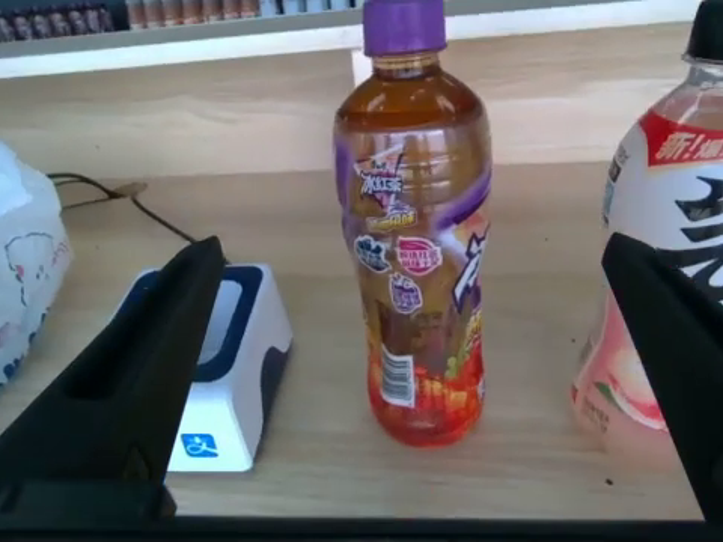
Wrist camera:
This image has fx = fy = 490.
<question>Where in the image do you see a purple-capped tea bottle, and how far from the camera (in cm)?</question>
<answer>(411, 238), 18.7 centimeters</answer>
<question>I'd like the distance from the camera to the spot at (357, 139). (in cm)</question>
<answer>17.6 centimeters</answer>
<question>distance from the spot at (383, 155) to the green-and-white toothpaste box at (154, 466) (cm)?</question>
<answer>no green-and-white toothpaste box in view</answer>
